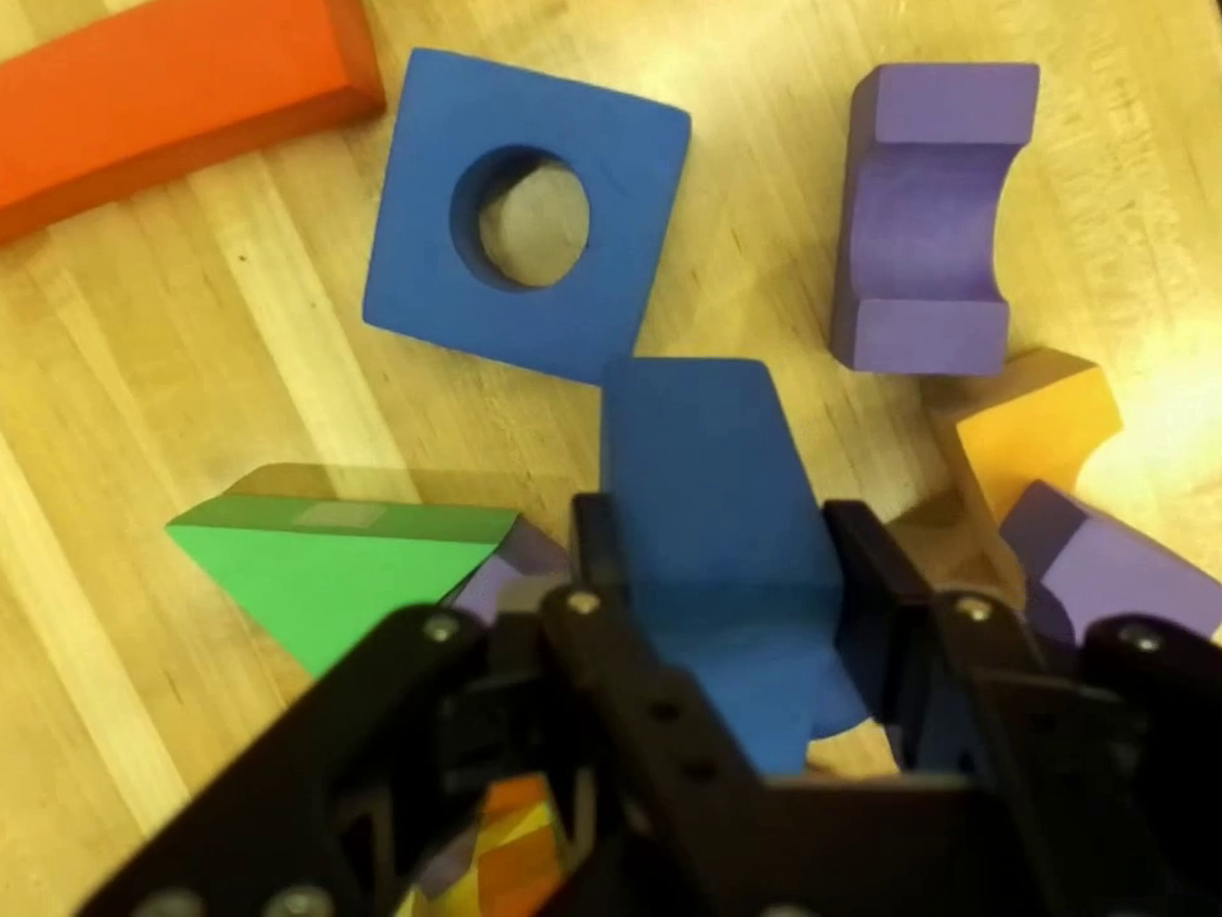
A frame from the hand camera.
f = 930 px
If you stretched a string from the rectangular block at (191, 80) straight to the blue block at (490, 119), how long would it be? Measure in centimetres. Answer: Straight-line distance, the rectangular block at (191, 80) to the blue block at (490, 119): 8.3 centimetres.
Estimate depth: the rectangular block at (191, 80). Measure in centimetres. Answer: The depth of the rectangular block at (191, 80) is 25.2 centimetres.
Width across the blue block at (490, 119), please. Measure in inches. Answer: The breadth of the blue block at (490, 119) is about 3.0 inches.
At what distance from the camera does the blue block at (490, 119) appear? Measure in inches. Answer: The estimated depth of the blue block at (490, 119) from the camera is 9.5 inches.
